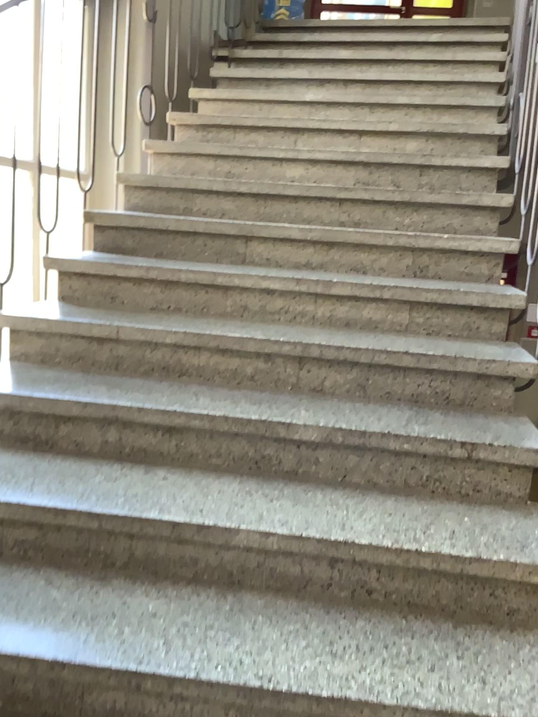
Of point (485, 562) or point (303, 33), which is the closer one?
point (485, 562)

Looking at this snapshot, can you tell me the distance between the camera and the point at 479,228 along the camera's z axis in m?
2.66

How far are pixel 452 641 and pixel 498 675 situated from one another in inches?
4.5

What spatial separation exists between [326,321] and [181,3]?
2.44 m

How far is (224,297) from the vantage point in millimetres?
2386

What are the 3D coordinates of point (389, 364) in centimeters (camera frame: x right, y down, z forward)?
(35, 2, 204)

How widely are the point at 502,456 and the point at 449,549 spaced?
346 mm

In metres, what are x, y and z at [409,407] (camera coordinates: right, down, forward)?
(0.40, 0.14, 2.01)

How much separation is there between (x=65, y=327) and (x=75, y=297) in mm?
285

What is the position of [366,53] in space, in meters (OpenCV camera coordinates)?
(0.56, -1.77, 4.11)

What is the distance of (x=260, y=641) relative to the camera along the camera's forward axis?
1396mm

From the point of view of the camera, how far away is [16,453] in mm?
1897

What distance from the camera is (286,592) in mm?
1577

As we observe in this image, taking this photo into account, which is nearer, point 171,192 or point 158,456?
point 158,456

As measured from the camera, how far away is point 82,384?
2.09 m

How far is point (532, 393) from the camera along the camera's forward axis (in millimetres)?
2017

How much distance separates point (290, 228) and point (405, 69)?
1.71 metres

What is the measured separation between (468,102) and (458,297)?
1.61m

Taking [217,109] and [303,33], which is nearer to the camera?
[217,109]

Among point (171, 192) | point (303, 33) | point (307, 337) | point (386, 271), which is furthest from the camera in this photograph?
point (303, 33)

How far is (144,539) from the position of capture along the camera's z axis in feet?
5.25

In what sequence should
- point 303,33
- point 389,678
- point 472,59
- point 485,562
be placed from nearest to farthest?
1. point 389,678
2. point 485,562
3. point 472,59
4. point 303,33

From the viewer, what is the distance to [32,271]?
3.20 meters
